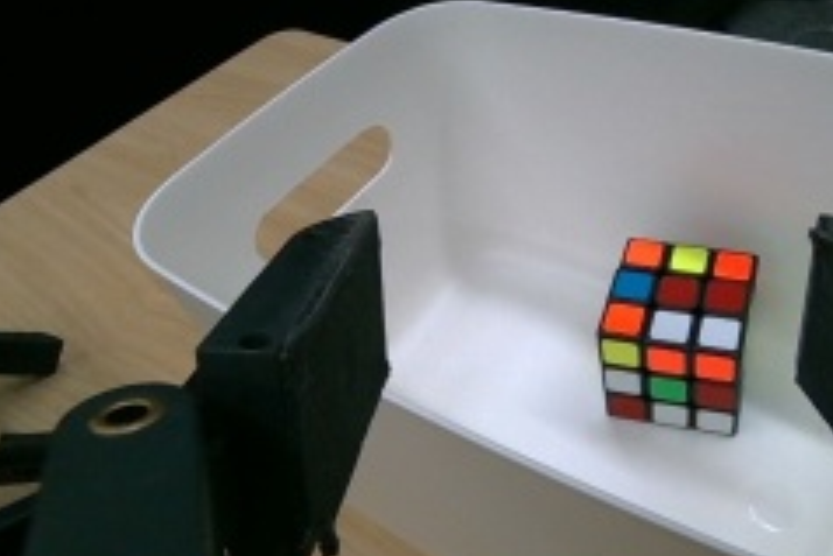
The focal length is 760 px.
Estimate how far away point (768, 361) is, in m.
0.34
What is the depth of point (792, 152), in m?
0.29
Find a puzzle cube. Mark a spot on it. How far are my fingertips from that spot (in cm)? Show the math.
Where the fingertips would meet: at (589, 303), depth: about 11.2 cm
Puzzle cube: at (673, 323), depth: about 29.7 cm
Forward = object depth - fingertip depth = 29.7 - 11.2 = 18.5 cm
Right of the fingertips: about 4.8 cm
Down from the fingertips: about 2.2 cm
Total distance = sqrt(forward^2 + right^2 + down^2) = sqrt(18.5^2 + 4.8^2 + 2.2^2) = 19.2 cm
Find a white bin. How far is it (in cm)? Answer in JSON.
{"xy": [687, 547], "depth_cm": 15.2}
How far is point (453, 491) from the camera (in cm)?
20.9
